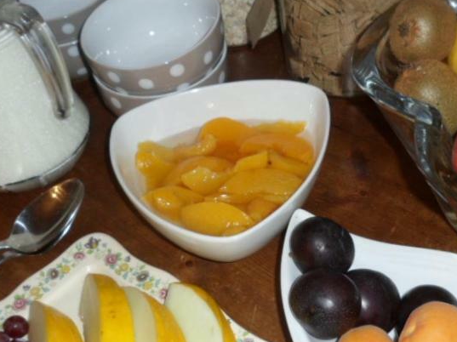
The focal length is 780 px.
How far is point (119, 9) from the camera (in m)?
0.732
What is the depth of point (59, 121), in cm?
65.4
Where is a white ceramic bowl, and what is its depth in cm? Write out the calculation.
Pixel: (191, 122)
Opposite edges: (119, 185), (328, 113)
Span in the image = sqrt((328 - 119)^2 + (185 - 113)^2) = 221 px
True span ≈ 18.5 cm
Depth = focal length * true span / span in the image = 780 * 18.5 / 221 = 65.3 cm
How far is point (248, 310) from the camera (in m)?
0.582
